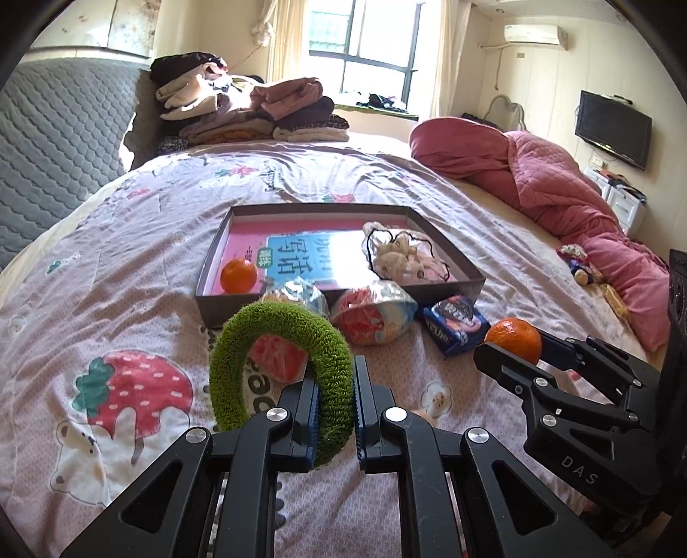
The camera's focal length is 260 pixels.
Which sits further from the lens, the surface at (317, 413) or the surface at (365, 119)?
The surface at (365, 119)
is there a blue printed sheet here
Yes
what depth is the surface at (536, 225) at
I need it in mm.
~621 millimeters
